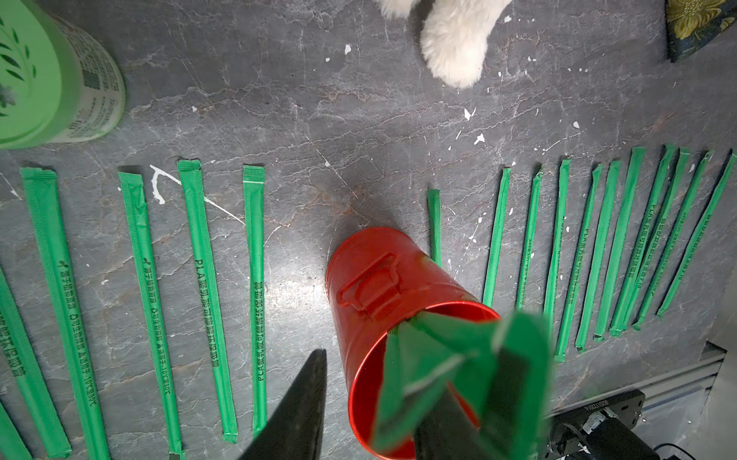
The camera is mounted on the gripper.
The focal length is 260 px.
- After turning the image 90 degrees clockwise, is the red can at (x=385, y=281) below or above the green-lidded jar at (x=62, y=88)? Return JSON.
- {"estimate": "below"}
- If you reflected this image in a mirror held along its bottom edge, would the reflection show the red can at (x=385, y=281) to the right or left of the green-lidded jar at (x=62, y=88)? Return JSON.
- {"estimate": "right"}
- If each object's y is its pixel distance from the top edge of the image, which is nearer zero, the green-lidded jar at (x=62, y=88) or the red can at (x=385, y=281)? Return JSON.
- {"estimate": "the green-lidded jar"}
